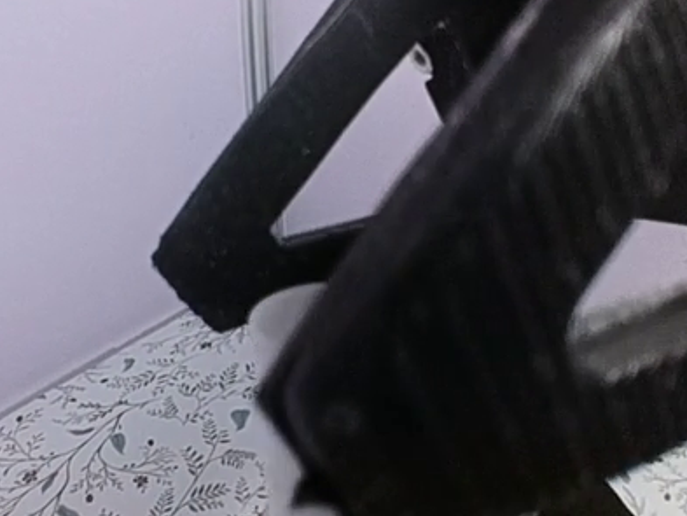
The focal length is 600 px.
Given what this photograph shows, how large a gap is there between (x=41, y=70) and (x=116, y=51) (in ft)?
0.328

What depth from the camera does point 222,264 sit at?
0.266ft

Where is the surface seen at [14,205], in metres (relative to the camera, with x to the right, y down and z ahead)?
(-0.333, -0.052, 0.540)

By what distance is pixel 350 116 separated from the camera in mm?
84

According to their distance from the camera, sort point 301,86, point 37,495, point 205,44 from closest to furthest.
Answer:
point 301,86 → point 37,495 → point 205,44

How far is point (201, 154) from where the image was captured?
755 millimetres

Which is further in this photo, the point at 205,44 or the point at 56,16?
the point at 205,44

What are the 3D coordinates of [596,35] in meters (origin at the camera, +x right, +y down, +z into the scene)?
(0.015, -0.013, 0.032)

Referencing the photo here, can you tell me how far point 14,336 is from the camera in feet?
1.849

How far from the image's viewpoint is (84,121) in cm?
59.2

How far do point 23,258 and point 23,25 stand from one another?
0.238 meters

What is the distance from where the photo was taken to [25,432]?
0.511 metres

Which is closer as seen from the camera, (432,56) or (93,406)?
(432,56)

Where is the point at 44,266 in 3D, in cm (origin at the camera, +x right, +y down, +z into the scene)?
(-32.0, 1.1, 58.4)

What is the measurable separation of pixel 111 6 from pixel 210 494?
1.672 feet

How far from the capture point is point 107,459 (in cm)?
48.7

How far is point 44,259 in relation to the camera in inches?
22.94

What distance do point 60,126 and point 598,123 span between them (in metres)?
0.633

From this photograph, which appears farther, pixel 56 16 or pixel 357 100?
pixel 56 16

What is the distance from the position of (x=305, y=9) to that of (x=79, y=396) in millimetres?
548

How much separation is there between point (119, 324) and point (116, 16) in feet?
1.186

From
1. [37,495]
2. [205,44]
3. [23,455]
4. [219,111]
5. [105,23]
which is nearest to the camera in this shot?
[37,495]

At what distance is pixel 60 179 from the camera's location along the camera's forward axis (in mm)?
581
